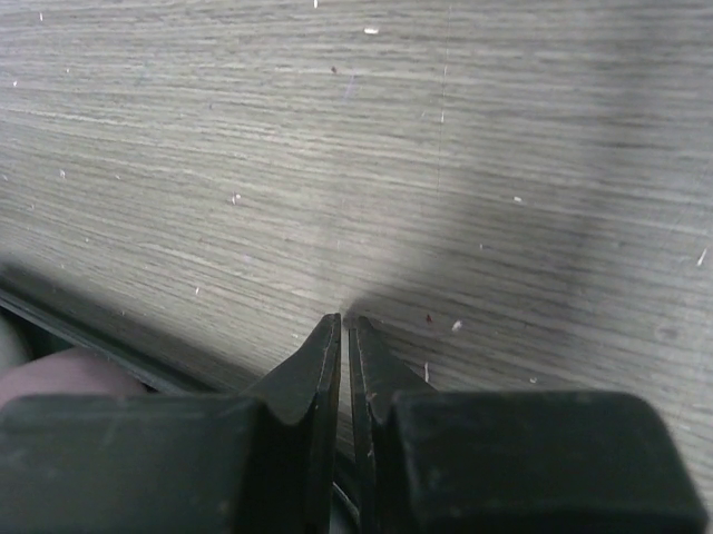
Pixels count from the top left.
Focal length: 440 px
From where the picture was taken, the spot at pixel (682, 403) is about 4 in away.
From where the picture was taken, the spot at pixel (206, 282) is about 7 in away.
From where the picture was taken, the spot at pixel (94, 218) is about 8 in away.
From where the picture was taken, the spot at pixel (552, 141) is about 4 in away.
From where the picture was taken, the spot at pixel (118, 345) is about 8 in away.
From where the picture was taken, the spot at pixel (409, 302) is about 5 in away.
